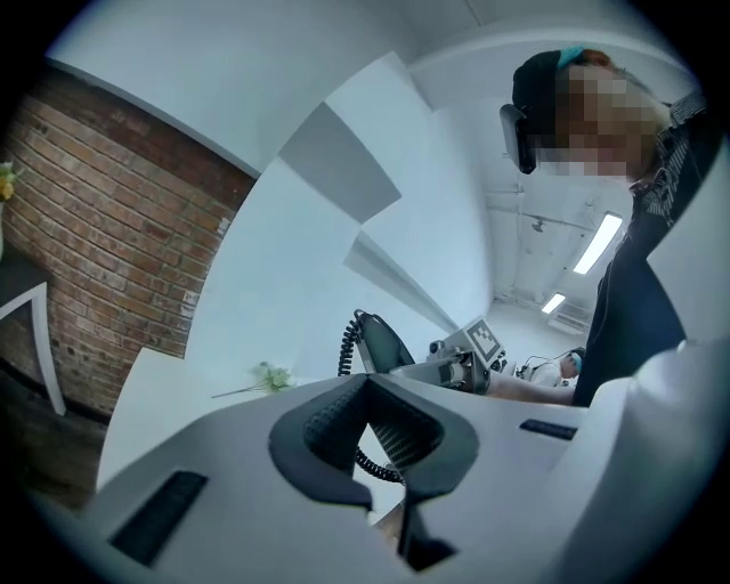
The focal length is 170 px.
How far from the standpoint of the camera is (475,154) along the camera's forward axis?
1.330 metres

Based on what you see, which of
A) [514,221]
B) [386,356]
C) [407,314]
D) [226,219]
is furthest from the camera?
[514,221]

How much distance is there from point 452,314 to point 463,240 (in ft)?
2.901

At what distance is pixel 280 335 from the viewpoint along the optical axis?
0.595 meters

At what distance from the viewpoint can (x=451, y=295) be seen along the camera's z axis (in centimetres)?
173.8

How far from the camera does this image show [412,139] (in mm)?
526

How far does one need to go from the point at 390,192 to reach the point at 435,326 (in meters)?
1.908

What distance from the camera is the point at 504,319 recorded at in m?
3.964

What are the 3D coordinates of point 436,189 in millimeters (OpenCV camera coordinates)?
(493, -697, 1030)

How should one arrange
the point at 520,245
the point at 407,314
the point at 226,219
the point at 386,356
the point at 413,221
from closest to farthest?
the point at 386,356, the point at 226,219, the point at 413,221, the point at 407,314, the point at 520,245

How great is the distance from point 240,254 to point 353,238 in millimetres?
414

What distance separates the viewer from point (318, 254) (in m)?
0.606

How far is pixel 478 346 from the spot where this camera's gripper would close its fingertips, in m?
0.175

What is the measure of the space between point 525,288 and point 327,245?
4594 millimetres

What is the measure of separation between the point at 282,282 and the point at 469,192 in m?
1.835

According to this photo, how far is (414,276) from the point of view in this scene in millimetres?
1128

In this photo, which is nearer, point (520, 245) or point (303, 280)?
point (303, 280)

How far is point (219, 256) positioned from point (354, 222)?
0.483 m

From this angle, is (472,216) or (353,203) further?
(472,216)

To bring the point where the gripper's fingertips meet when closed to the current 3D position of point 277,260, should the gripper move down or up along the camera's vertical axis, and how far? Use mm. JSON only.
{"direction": "up", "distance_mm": 153}

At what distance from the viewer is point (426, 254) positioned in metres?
1.156

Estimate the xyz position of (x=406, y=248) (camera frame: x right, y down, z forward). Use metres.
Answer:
(0.250, -0.257, 0.981)

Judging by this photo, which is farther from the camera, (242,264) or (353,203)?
(353,203)

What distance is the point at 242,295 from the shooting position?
47.4cm

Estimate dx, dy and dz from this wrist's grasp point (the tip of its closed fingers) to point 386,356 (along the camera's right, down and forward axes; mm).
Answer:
(19, 25, 91)

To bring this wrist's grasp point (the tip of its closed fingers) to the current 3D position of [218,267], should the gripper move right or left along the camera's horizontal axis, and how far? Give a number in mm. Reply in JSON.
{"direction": "left", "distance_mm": 425}

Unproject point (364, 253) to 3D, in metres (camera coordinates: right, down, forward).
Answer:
(0.002, -0.221, 0.989)
